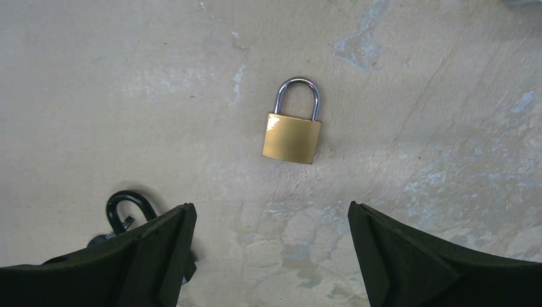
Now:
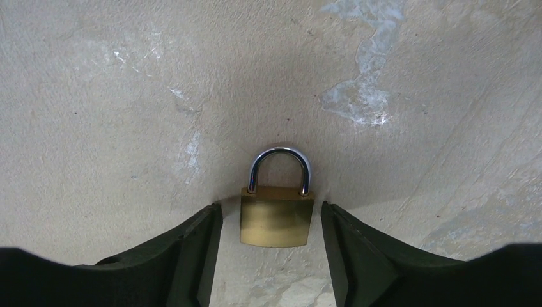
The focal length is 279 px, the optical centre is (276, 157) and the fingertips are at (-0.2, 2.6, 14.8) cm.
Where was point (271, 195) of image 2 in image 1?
[289, 117]
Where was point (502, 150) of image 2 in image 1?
[468, 102]
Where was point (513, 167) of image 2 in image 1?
[478, 118]
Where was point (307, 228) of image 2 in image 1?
[314, 149]
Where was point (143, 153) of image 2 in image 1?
[203, 78]
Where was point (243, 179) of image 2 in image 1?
[270, 106]
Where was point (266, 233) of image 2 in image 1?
[282, 147]
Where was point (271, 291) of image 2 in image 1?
[279, 218]
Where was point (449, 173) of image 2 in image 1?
[427, 118]
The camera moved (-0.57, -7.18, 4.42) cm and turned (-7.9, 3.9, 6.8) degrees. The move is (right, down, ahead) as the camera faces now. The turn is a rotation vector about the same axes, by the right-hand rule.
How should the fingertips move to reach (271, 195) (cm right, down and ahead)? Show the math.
Match in image 1: (289, 117)
Lens distortion: small
Without the rotation = (289, 117) rotated by (7.9, -3.9, -6.8) degrees = (263, 77)
Shift in y = 77 - 195 = -118 px
Pixels from centre = 77 - 157 = -80 px
Depth = (focal length * move down - pixels from centre * move ahead) / shift = (279 * (-7.18) - (-80) * 4.42) / (-118) = (-2003.22 - (-353.6)) / (-118) = -1649.62 / (-118) = 14.0 cm
Right of the camera = (x - centre x) * depth / focal length = (271 - 276) * 14.0 / 279 = -0.3 cm
Down from the camera = (y - centre y) * depth / focal length = (195 - 157) * 14.0 / 279 = 1.9 cm
From the fingertips = (right, down, depth) - fingertips = (-0.3, 1.9, 14.0) - (-0.2, 2.6, 14.8) = (-0.1, -0.7, -0.8) cm
If I closed now, would that point be between the fingertips? maybe
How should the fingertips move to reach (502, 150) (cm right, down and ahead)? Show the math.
Match in image 1: (468, 102)
Lens distortion: small
Without the rotation = (468, 102) rotated by (7.9, -3.9, -6.8) degrees = (439, 42)
Shift in y = 42 - 150 = -108 px
Pixels from centre = 42 - 157 = -115 px
Depth = (focal length * move down - pixels from centre * move ahead) / shift = (279 * (-7.18) - (-115) * 4.42) / (-108) = (-2003.22 - (-508.3)) / (-108) = -1494.92 / (-108) = 13.8 cm
Right of the camera: about 11.4 cm
Down from the camera: about -0.3 cm
From the fingertips = (right, down, depth) - fingertips = (11.4, -0.3, 13.8) - (-0.2, 2.6, 14.8) = (11.6, -2.9, -1.0) cm
If I closed now, would that point be between the fingertips? no
